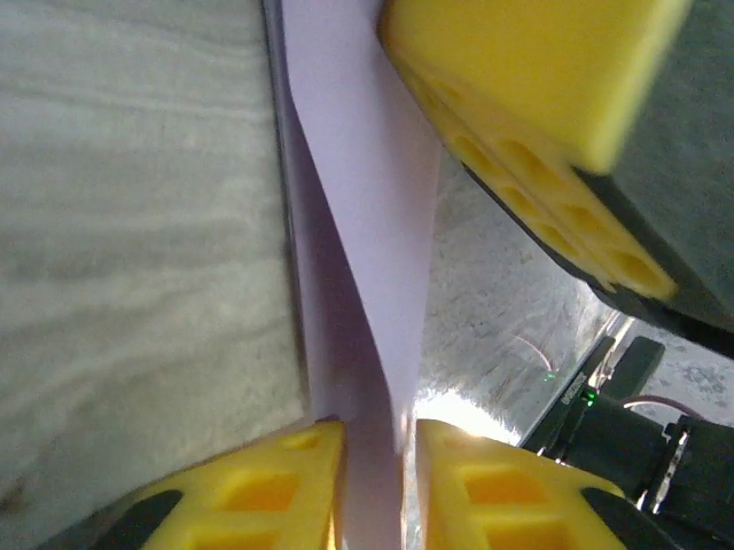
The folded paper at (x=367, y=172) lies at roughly 79 millimeters from the camera.
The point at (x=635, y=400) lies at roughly 375 millimeters from the camera.
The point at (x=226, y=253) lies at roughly 64 millimeters from the camera.
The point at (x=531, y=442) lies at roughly 303 millimeters from the camera.
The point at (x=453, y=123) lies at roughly 76 millimeters from the camera.
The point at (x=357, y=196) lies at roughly 79 millimeters from the camera.
